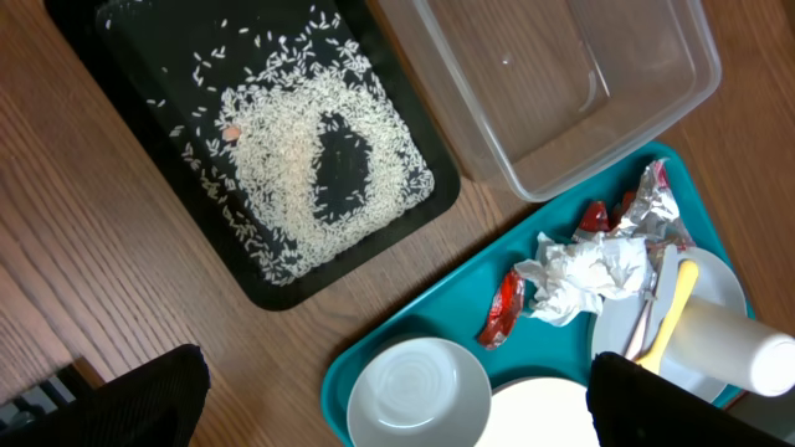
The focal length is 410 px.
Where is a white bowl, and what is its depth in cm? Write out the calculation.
Position in the image: (420, 395)
Edge pixels: (352, 392), (491, 392)
Size in pixels = 491 - 352 = 139 px
Real size ≈ 11.8 cm
Depth = focal length · real size / size in pixels = 410 · 11.8 / 139 = 34.8 cm
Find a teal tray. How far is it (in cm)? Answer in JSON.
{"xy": [544, 349], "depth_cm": 39.5}
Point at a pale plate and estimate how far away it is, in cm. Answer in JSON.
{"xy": [718, 289], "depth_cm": 41.9}
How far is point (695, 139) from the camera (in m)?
0.41
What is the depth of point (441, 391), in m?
0.37
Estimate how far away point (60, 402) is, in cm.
29.7
